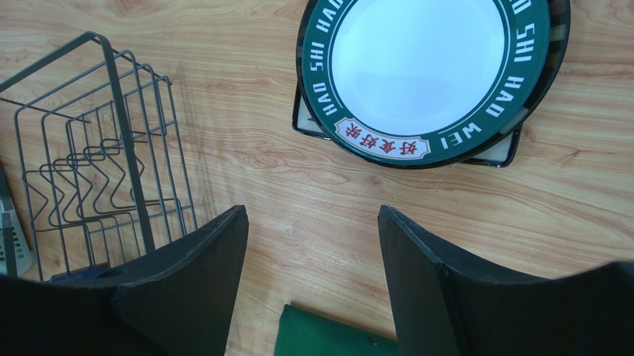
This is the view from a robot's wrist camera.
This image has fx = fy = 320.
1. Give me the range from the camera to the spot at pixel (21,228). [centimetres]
approx. 55.6 centimeters
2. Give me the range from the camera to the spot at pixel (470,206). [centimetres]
approx. 29.7 centimeters
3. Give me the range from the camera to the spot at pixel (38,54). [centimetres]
approx. 53.8 centimeters
